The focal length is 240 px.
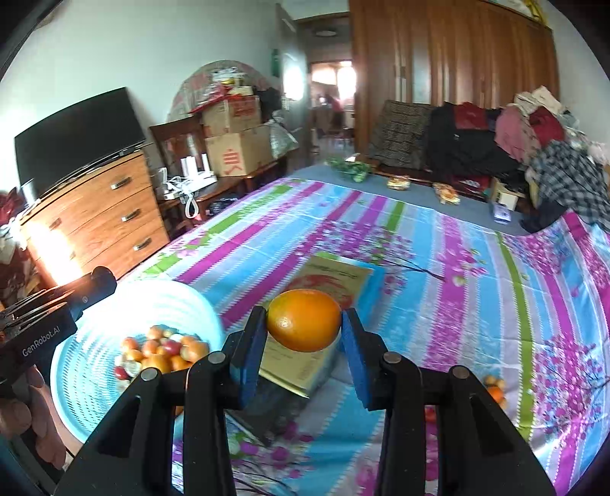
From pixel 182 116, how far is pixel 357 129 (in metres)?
1.470

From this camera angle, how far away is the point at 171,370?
31.6cm

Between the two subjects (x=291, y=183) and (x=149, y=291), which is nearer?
(x=149, y=291)

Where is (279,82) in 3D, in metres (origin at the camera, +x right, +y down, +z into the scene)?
(-0.262, -1.801, 1.987)

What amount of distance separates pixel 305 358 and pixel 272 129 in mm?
1926

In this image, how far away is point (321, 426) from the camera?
0.281 meters

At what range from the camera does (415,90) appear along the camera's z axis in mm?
1407

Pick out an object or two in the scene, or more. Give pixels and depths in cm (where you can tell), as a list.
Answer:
- dark patterned cushion [400, 130]: 155.6 cm
- wooden wardrobe [458, 57]
- flat gold-and-red box [328, 275]: 40.3 cm
- television [76, 137]
- bedspread [458, 267]: 57.0 cm
- orange [304, 319]: 10.9 cm

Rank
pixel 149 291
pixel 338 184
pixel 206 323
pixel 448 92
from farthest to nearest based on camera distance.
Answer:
pixel 448 92, pixel 338 184, pixel 149 291, pixel 206 323

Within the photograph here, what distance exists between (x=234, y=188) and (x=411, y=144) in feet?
4.497

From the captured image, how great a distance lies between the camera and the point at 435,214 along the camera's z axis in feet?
2.711

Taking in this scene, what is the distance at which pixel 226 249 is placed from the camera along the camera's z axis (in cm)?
66.0

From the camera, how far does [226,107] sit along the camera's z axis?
4.328ft

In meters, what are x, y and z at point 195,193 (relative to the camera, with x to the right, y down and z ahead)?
(-0.700, -0.388, 1.354)

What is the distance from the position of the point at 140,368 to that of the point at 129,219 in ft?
3.199

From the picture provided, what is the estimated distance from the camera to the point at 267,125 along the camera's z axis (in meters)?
1.692

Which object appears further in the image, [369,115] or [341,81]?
[341,81]

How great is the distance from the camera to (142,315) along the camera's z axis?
15.45 inches
